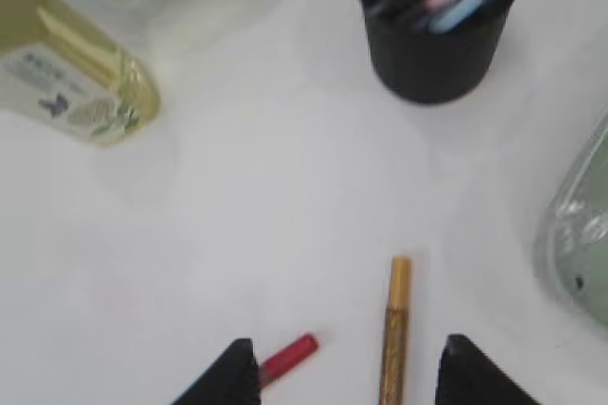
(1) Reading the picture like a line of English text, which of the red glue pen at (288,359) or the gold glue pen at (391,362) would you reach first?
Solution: The red glue pen.
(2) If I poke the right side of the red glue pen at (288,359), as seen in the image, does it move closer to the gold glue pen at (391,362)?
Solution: No.
